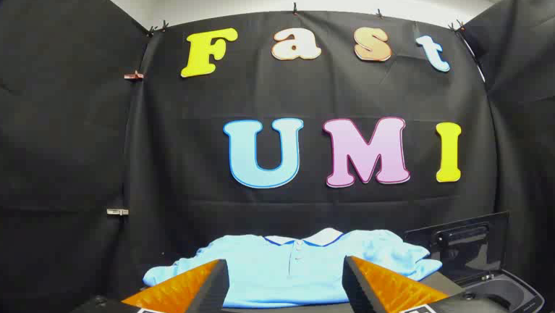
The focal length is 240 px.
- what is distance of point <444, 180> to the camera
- 86.0 cm
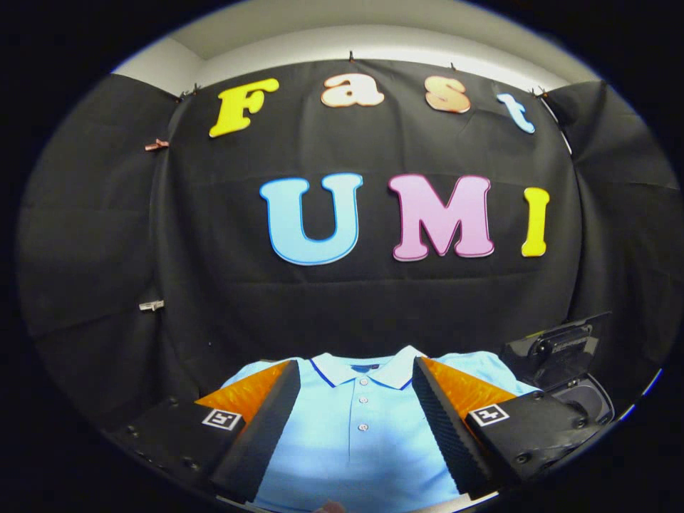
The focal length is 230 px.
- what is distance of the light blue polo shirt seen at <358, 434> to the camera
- 15.6 cm
